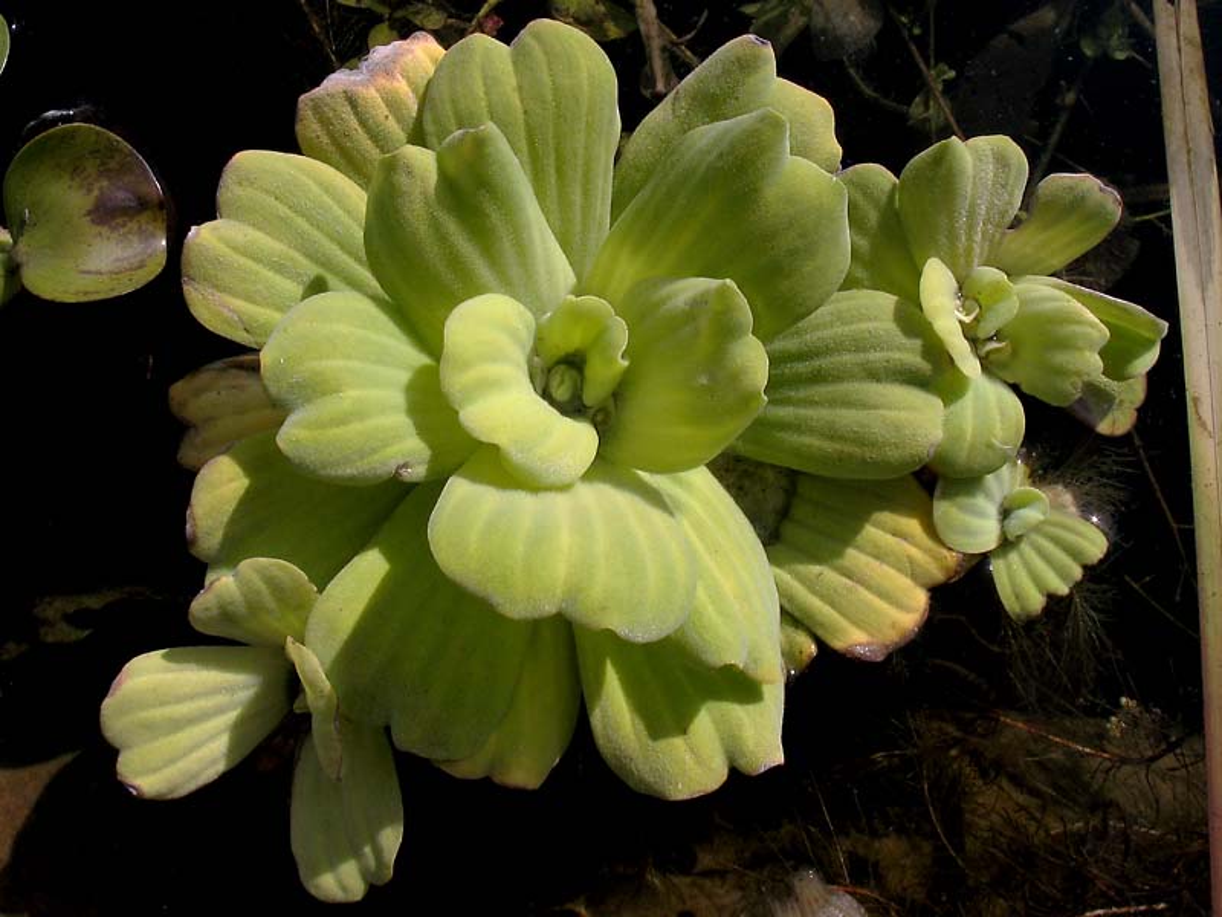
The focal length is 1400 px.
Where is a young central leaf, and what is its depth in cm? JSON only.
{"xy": [510, 393], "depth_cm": 29.0}
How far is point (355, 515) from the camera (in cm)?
32.4
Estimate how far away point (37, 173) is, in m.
0.36
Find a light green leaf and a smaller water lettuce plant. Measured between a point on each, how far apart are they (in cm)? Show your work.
Light green leaf: pixel (416, 642), depth ≈ 30.4 cm
Smaller water lettuce plant: pixel (998, 289), depth ≈ 34.4 cm
Difference across the image ≈ 16.0 cm
Depth difference = 34.4 - 30.4 = 4.0 cm
Straight-line distance = √(difference across the image² + depth difference²) = √(16.0² + 4.0²) = 16.5 cm
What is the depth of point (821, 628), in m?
0.34
